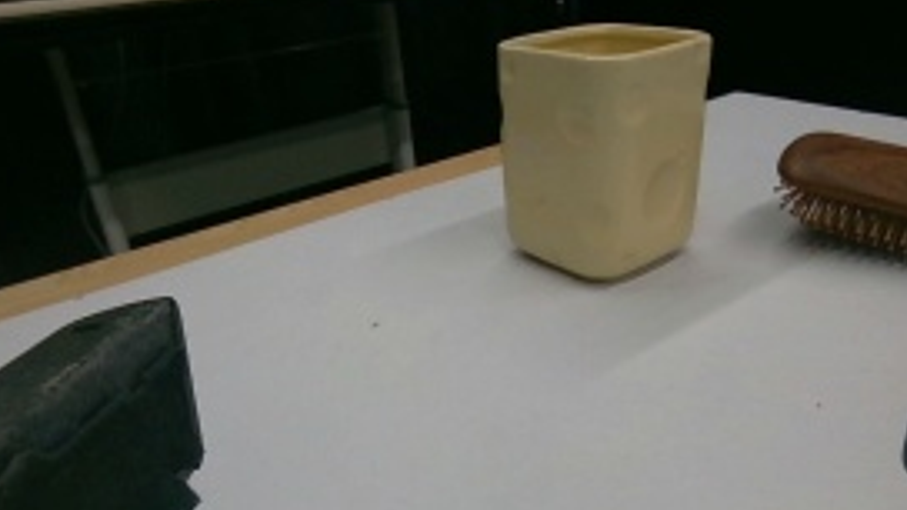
Would a ruler show the cup near <605, 78> as wider than 4 cm? -> yes
